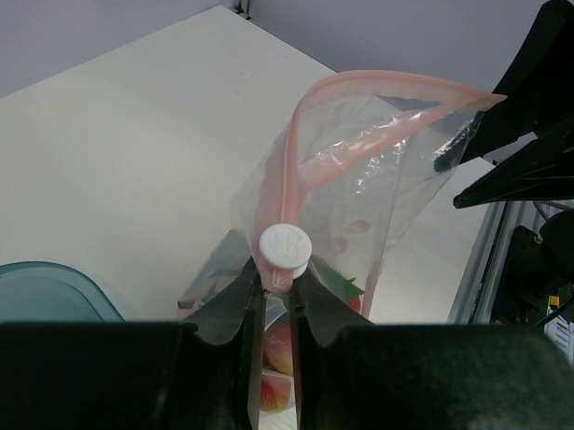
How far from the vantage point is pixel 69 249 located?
426 mm

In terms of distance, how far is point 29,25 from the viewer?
505mm

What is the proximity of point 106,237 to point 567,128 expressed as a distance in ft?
1.504

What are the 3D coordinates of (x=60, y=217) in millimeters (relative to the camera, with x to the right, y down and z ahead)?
(-282, 3, 446)

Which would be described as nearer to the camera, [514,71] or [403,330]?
[403,330]

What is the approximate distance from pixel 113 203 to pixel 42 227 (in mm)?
84

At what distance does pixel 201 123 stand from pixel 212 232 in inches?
8.25

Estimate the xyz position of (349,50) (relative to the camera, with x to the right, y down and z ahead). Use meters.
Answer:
(0.140, -0.368, 0.813)

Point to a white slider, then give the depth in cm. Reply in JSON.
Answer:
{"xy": [286, 245], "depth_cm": 11.1}

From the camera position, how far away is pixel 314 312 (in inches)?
3.37

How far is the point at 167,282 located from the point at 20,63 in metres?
0.400

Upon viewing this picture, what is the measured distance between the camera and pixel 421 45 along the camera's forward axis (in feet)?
2.386

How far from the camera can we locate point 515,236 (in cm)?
60.3

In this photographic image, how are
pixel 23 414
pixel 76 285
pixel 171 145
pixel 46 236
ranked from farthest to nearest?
1. pixel 171 145
2. pixel 46 236
3. pixel 76 285
4. pixel 23 414

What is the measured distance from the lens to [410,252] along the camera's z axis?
54.3cm

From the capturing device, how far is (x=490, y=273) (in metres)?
0.556

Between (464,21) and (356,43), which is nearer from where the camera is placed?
(464,21)

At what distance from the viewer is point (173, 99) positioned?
2.004ft

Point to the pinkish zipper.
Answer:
(292, 156)
